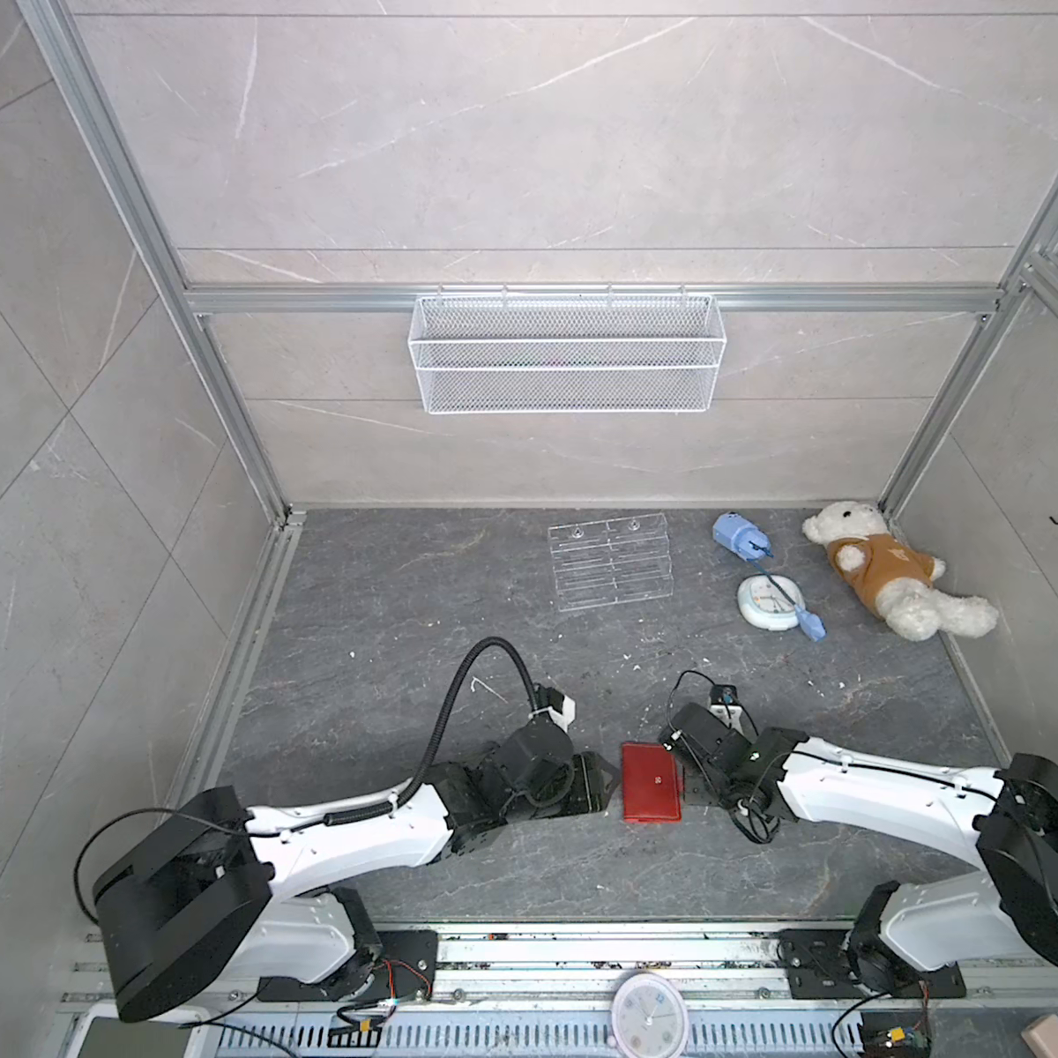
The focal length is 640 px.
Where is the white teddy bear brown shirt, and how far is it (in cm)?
(901, 583), 100.9 cm
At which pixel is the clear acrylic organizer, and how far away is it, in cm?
(605, 562), 108.9 cm
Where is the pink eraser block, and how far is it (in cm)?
(1047, 1037), 68.9 cm
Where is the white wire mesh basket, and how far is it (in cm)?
(458, 365), 95.6 cm
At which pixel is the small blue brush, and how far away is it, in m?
(815, 628), 1.009 m
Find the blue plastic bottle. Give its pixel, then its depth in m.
(733, 530), 1.116 m
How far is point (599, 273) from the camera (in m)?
0.923
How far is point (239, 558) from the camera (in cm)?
117.2
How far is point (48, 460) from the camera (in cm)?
70.9
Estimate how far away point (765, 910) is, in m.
0.789
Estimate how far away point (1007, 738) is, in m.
0.983
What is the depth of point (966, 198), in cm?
85.1
